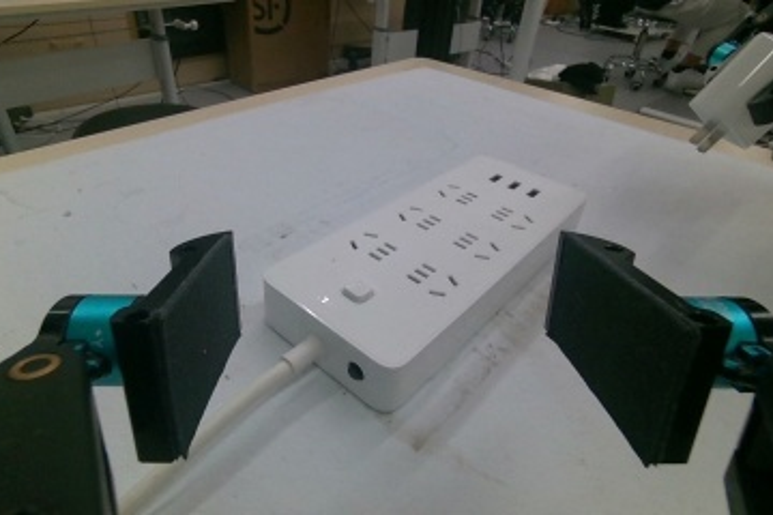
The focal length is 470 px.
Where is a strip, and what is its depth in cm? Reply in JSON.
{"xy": [424, 275], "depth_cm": 23.3}
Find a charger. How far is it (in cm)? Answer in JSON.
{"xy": [746, 91], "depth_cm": 26.5}
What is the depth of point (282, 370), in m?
0.199
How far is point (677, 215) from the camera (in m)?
0.358
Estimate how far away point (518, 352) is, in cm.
23.5
